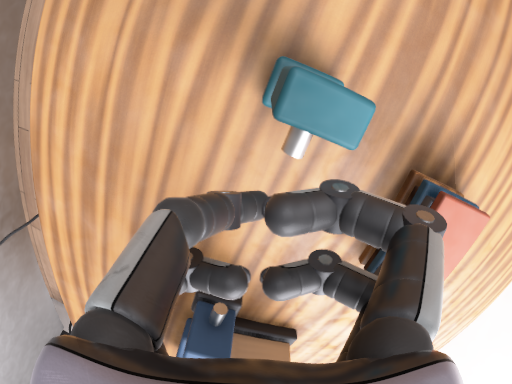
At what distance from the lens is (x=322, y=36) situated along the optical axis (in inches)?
7.74

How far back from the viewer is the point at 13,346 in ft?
2.169

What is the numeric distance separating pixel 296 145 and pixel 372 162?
138 mm

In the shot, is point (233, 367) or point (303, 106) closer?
point (233, 367)

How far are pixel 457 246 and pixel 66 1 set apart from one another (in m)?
0.529

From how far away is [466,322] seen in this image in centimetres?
42.9

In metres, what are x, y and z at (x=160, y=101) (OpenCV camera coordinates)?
(-0.096, -0.091, 0.232)

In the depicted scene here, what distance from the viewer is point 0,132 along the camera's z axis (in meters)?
0.520

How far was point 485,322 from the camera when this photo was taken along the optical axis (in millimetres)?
1323

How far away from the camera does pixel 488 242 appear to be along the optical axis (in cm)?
30.3

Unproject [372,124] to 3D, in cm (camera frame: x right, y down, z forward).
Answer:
(11.8, -6.9, 23.3)

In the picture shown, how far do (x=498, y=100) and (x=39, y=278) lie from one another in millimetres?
1690

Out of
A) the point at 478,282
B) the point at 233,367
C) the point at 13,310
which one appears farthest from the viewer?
the point at 13,310

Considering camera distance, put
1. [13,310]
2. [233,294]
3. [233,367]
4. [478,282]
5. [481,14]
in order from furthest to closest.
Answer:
[13,310] > [478,282] > [481,14] > [233,294] > [233,367]

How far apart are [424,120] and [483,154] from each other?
0.389 ft

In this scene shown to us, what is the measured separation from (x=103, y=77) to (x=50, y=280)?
91.78 inches

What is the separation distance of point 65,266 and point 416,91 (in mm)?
596

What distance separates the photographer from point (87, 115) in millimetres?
238

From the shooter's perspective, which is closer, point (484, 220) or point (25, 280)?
point (484, 220)

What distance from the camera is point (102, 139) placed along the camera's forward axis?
0.252m

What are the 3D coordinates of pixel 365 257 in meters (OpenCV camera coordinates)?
(0.141, 0.085, 0.300)

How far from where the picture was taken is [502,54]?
0.561 ft

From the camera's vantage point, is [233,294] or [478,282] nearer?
[233,294]
